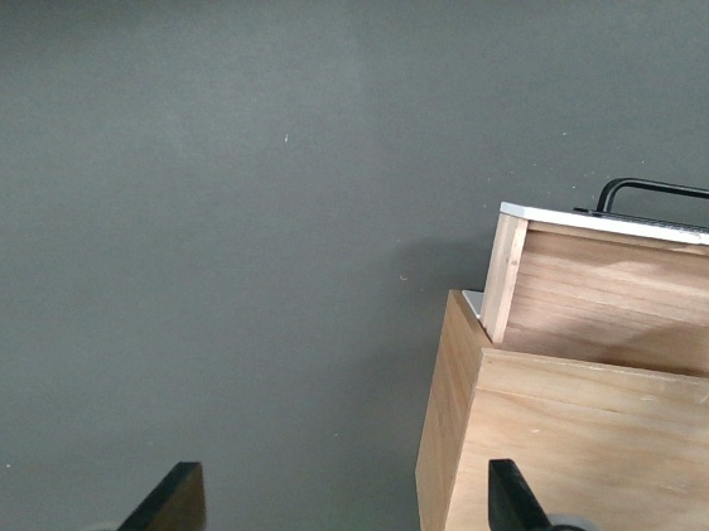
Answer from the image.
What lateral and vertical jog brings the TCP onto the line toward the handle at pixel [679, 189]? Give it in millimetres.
right 258 mm / up 139 mm
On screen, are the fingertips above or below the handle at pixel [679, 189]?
below
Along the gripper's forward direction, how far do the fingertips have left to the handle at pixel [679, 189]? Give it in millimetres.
approximately 249 mm
